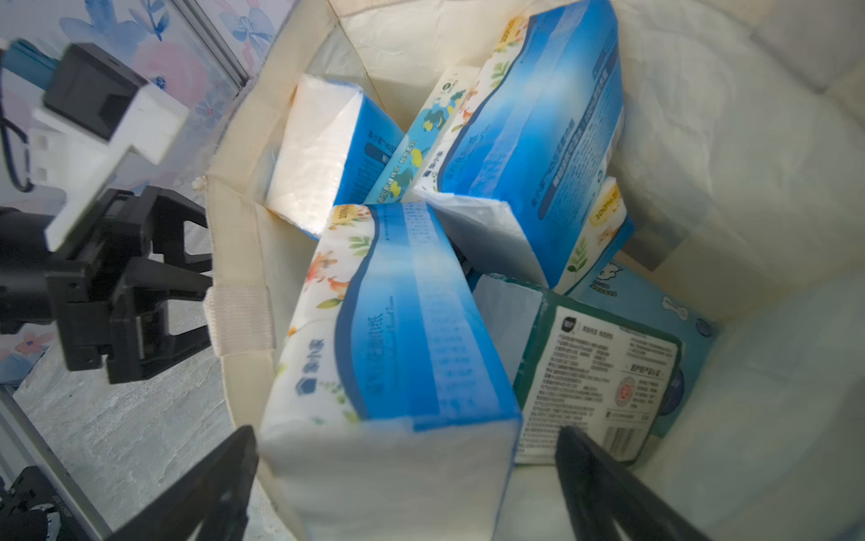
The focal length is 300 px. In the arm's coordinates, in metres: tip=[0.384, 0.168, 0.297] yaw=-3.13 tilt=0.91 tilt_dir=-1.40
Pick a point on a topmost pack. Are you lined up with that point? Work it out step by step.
Topmost pack: at (388, 328)
Spot straight below the gripper: (415, 443)
Offset right in the image ≈ -0.006 m
Offset up in the image ≈ 0.030 m
Image right, in the arm's axes = (cos(yaw), sin(yaw)) = (cos(-3.13), sin(-3.13)) = (-1.000, -0.012)
Image up, in the arm's axes = (-sin(yaw), cos(yaw)) = (0.012, -1.000)
Move = offset right × image right + offset up × image up = -0.006 × (-1.000, -0.012) + 0.030 × (0.012, -1.000) = (0.006, -0.030) m
Goal = tip + move = (0.384, 0.168) + (0.006, -0.030) = (0.390, 0.138) m
Length of the move = √(0.006² + (-0.030)²) = 0.031 m
Lined up (within 0.02 m)? 0.031 ≥ 0.02, so no
